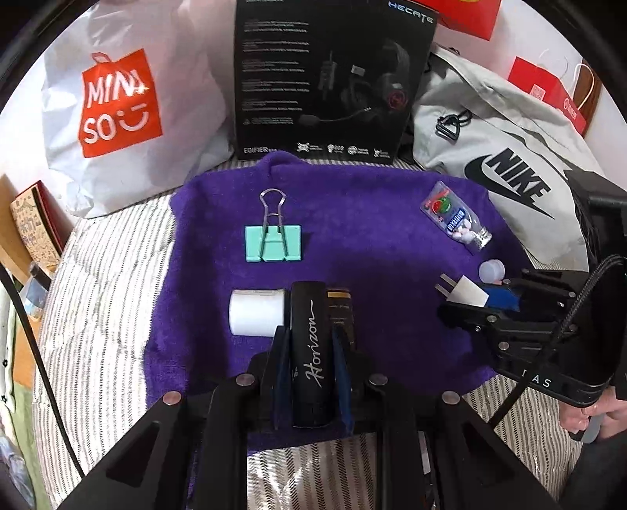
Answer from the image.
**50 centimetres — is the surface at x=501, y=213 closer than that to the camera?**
yes

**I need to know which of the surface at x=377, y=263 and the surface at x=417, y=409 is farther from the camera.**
the surface at x=377, y=263

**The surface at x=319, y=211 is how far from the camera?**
21.6 centimetres

